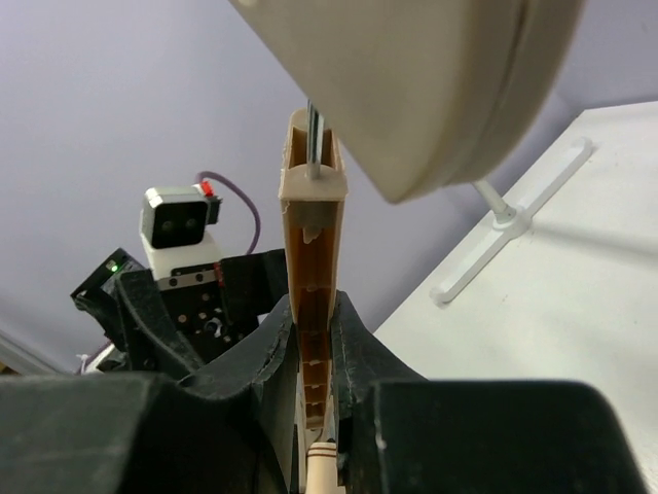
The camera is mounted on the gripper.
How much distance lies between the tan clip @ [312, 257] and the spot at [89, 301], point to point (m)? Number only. 0.300
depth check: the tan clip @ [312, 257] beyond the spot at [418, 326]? No.
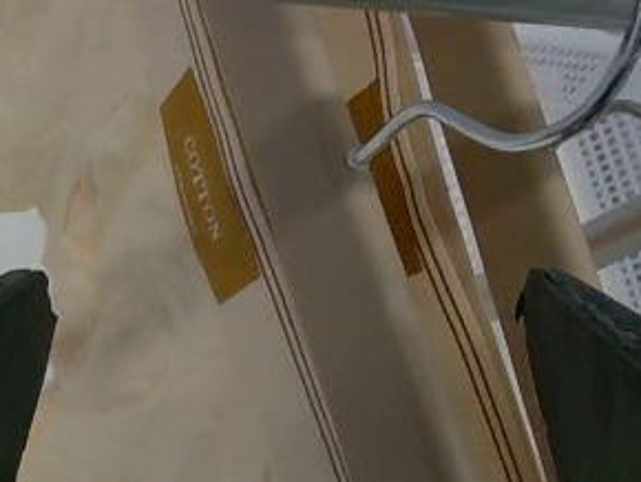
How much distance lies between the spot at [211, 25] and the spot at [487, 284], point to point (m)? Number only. 0.096
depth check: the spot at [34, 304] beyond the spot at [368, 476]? No.
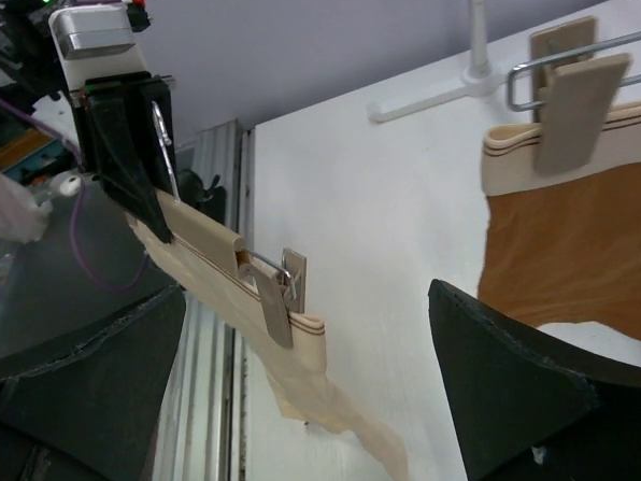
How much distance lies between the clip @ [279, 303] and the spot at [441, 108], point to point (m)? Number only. 0.568
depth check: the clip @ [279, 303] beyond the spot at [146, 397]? Yes.
